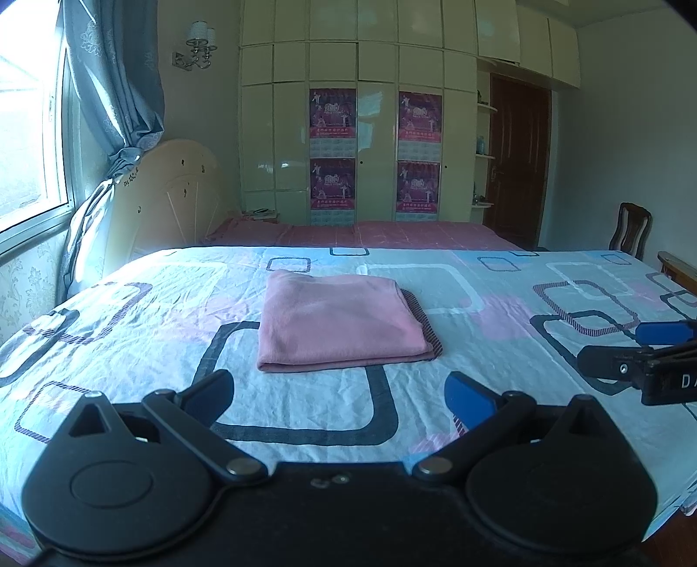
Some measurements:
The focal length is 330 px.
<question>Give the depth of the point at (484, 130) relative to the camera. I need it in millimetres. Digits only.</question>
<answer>2840</answer>
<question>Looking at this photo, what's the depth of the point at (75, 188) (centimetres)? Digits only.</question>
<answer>80.1</answer>
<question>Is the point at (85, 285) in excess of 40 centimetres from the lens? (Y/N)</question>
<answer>Y</answer>
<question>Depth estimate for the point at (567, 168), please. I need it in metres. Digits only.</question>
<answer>2.833</answer>
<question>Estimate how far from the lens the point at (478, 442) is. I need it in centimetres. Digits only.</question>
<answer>6.8</answer>
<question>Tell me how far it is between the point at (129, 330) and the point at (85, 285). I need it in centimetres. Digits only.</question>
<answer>55.8</answer>
